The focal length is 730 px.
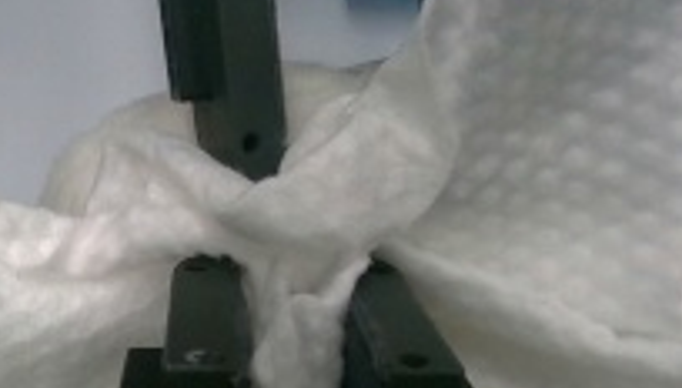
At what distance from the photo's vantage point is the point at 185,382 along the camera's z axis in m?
0.07

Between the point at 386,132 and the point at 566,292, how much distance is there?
0.03 metres

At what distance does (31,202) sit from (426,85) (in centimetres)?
17.4

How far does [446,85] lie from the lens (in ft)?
0.31

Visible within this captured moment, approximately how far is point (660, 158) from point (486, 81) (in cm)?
2.3

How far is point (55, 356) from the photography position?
9.3 cm

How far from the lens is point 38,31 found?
267 mm

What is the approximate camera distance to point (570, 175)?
100mm

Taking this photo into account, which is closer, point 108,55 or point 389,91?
point 389,91

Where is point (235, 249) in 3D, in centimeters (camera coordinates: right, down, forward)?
(-1.4, 0.7, 9.5)

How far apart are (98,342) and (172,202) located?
22 millimetres

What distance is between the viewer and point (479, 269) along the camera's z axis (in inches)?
3.99

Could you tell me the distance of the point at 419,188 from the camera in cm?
9.5

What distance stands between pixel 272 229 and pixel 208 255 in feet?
0.04

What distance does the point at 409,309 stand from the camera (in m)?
0.09

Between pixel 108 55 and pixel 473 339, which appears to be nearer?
pixel 473 339

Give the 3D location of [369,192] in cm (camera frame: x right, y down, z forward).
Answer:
(0.3, 0.0, 9.3)

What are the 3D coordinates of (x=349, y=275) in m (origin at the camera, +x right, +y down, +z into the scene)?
(0.001, 0.011, 0.095)

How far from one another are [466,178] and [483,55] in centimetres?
1.6

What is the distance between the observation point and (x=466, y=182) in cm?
10.1

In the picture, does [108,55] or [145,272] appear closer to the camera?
[145,272]
